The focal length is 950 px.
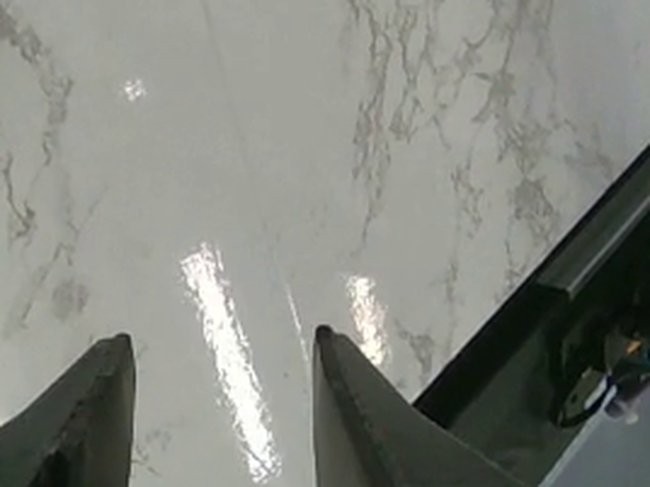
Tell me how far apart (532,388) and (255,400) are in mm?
234

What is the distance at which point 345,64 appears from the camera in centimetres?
34.6

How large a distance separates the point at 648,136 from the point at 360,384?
1.654 feet

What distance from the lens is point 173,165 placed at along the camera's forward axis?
29.4cm

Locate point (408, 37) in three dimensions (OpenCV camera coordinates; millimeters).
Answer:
(31, -79, 370)

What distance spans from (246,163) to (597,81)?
0.850 feet

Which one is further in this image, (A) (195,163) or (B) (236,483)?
(B) (236,483)

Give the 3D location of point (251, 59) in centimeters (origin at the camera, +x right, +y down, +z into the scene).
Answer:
(-2.4, -6.0, 30.8)

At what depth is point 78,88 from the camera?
25.8 centimetres

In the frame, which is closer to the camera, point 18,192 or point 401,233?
point 18,192

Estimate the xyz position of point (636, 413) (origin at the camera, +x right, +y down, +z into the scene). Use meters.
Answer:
(0.213, 0.117, 0.679)

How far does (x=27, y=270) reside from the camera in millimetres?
262

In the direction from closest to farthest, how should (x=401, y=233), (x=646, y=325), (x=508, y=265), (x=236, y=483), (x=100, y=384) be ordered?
1. (x=100, y=384)
2. (x=236, y=483)
3. (x=401, y=233)
4. (x=508, y=265)
5. (x=646, y=325)

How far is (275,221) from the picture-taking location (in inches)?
13.33

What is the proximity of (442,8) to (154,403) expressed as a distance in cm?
19.2

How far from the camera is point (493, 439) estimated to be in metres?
0.523

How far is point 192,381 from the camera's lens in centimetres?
32.8

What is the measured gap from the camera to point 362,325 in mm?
401

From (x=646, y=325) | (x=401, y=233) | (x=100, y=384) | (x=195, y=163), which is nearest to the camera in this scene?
(x=100, y=384)

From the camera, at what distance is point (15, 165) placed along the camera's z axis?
0.249 metres

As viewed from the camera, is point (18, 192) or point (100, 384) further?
point (18, 192)

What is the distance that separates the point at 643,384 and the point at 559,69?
28.6 centimetres

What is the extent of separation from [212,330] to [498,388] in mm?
229
